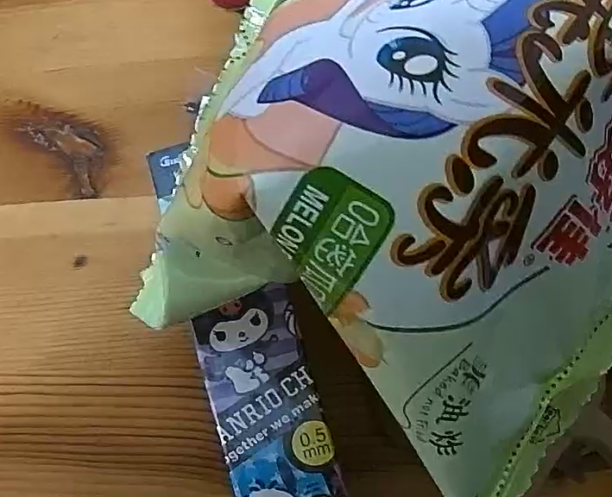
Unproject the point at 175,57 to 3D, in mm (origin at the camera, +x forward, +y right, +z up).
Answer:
(187, -38, 59)

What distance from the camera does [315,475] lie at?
124 millimetres

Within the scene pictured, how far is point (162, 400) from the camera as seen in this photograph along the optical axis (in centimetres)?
14.7

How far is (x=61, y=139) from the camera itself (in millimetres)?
175

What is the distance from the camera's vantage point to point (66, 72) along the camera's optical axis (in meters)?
0.185

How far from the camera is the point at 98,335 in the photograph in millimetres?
153

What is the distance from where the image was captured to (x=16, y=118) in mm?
178

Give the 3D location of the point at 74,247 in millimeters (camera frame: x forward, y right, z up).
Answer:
(163, -61, 2)

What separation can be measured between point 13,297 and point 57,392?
30 millimetres

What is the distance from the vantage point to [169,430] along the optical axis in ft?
0.474

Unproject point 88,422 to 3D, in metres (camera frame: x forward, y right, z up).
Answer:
(0.145, -0.053, -0.041)

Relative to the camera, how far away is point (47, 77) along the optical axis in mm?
184

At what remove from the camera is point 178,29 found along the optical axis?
0.192 meters
